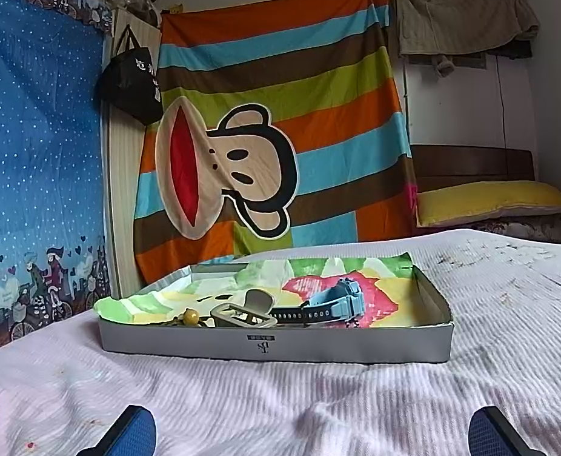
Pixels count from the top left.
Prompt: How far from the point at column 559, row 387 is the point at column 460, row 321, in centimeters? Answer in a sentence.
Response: The vector from the point at column 460, row 321 to the point at column 559, row 387 has a length of 15.4 cm.

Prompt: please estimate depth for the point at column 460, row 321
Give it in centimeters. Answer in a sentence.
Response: The point at column 460, row 321 sits 33.1 cm from the camera.

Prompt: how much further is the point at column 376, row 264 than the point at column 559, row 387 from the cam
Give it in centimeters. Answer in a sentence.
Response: The point at column 376, row 264 is more remote from the camera than the point at column 559, row 387 by 33.9 cm.

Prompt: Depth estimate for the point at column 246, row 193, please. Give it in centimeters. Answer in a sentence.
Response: From where the picture was taken, the point at column 246, row 193 is about 166.5 cm away.

